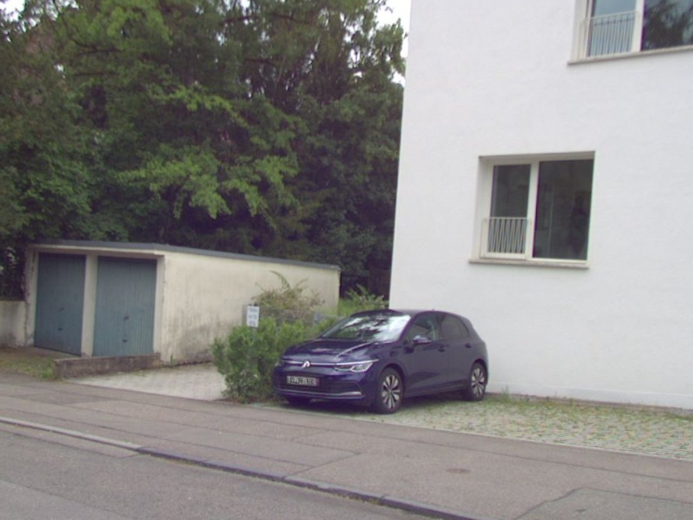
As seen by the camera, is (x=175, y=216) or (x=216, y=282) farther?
(x=175, y=216)

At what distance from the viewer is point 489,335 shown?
14.0 m

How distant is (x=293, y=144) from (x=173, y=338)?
8821mm

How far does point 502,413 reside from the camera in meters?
10.9

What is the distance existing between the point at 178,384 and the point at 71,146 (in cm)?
817

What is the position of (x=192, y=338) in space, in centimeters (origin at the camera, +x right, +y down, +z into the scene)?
(-337, 166, 1627)

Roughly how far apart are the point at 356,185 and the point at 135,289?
34.1 ft

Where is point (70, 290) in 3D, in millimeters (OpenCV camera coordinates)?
(-6685, 712, 17833)

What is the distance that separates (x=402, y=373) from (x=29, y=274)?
11862mm

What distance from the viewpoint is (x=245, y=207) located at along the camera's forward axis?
2342 centimetres

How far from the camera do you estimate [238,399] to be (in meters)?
11.2

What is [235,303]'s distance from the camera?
17362mm

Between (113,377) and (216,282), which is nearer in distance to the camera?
(113,377)

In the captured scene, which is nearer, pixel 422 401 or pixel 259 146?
pixel 422 401

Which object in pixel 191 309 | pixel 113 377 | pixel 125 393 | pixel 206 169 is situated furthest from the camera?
pixel 206 169

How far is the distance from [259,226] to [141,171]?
232 inches

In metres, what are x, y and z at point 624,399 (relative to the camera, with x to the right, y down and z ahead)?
(4.40, 2.17, 12.70)

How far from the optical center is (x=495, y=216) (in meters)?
14.5

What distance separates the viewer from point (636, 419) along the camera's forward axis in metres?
10.7

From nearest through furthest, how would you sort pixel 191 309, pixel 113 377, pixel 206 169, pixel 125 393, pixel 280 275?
pixel 125 393
pixel 113 377
pixel 191 309
pixel 280 275
pixel 206 169

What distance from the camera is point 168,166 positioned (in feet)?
61.7

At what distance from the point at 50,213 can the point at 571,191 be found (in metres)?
22.1

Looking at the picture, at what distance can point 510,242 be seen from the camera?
46.9 feet
